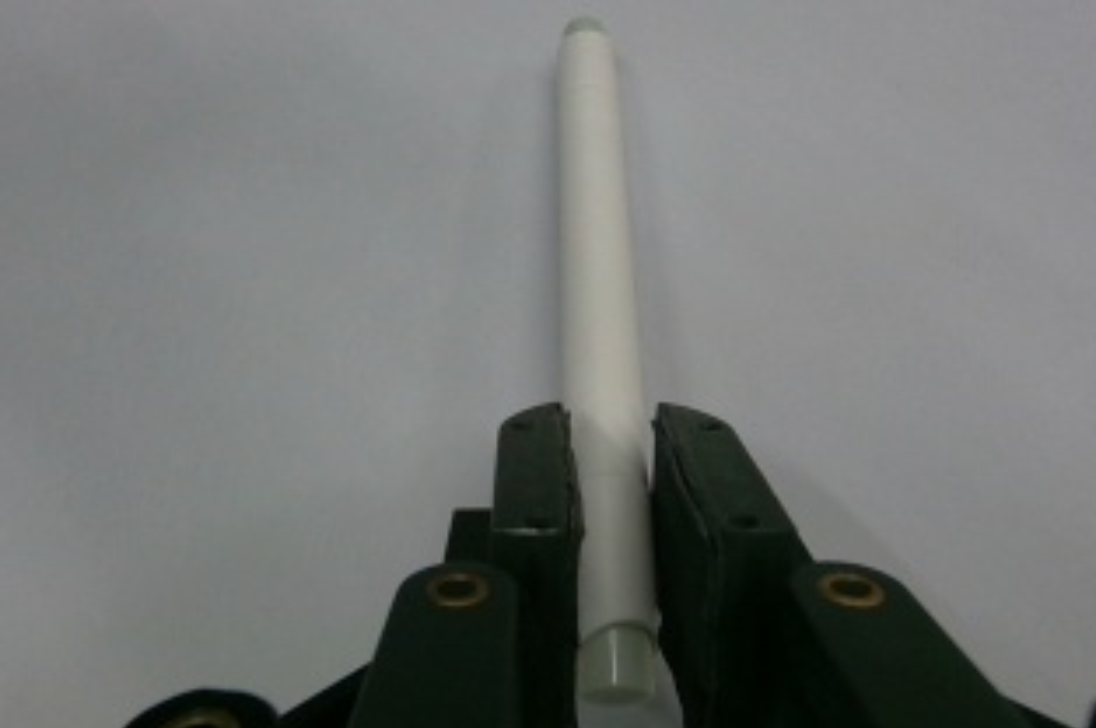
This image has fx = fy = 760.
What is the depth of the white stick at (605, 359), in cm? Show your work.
Physical size ~ 1.0 cm
Opposite edges: (567, 362), (640, 358)
Size in the image = sqrt((640 - 567)**2 + (362 - 358)**2) = 73 px
Depth = focal length * physical size / size in the image = 760 * 1.0 / 73 = 10.4 cm
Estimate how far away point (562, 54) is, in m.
0.166
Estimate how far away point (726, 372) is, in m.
0.131
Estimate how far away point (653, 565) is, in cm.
8.9
